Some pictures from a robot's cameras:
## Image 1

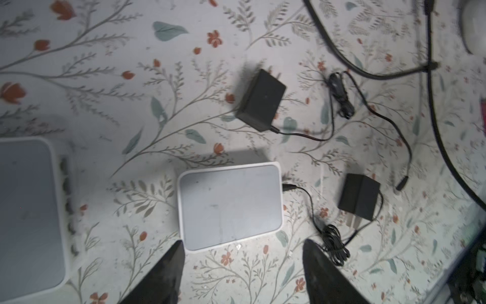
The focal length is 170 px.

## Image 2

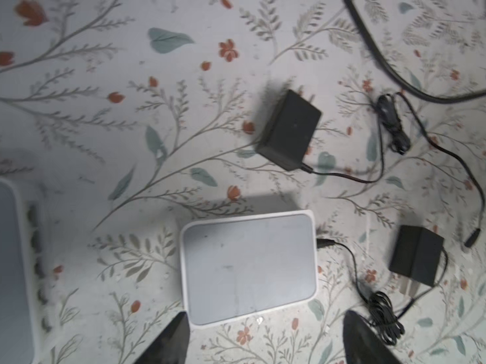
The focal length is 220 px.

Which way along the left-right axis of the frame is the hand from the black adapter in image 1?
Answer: left
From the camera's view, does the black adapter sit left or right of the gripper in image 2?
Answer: right
